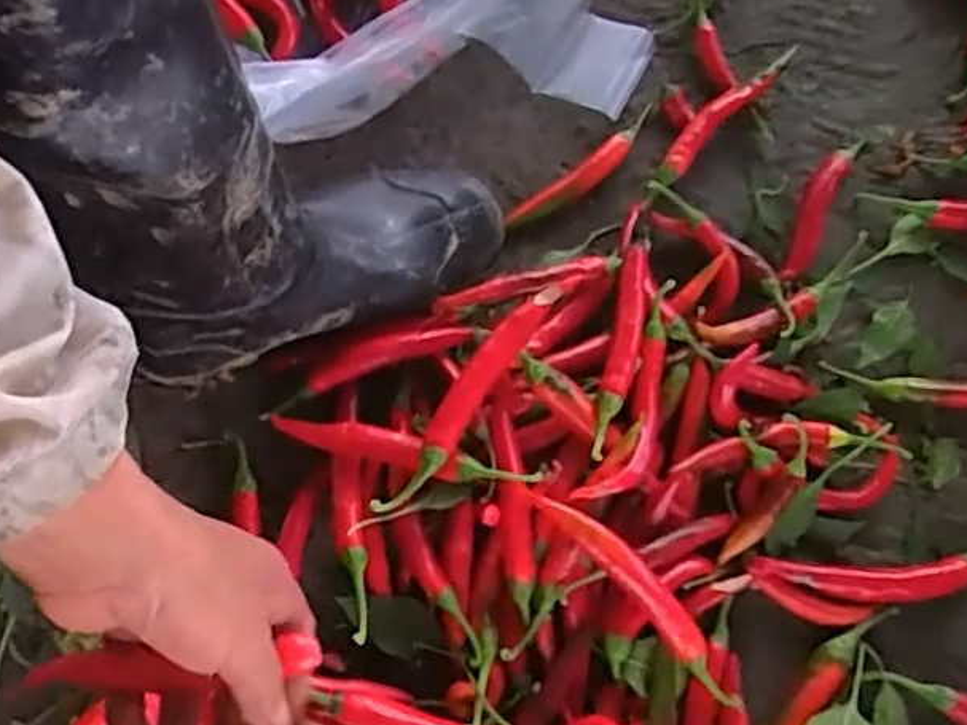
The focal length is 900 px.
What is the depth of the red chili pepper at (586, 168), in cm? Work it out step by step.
Edges: (504, 219), (651, 109)
Physical size: about 12.6 cm
Size in the image = sqrt((651 - 504)^2 + (219 - 109)^2) = 184 px
Distance from the camera = focal length * physical size / size in the image = 900 * 12.6 / 184 = 61.6 cm
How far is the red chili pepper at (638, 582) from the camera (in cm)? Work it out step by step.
Edges: (526, 489), (726, 698)
Physical size: about 16.4 cm
Size in the image = sqrt((726 - 526)^2 + (698 - 489)^2) = 289 px
Distance from the camera = focal length * physical size / size in the image = 900 * 16.4 / 289 = 51.1 cm
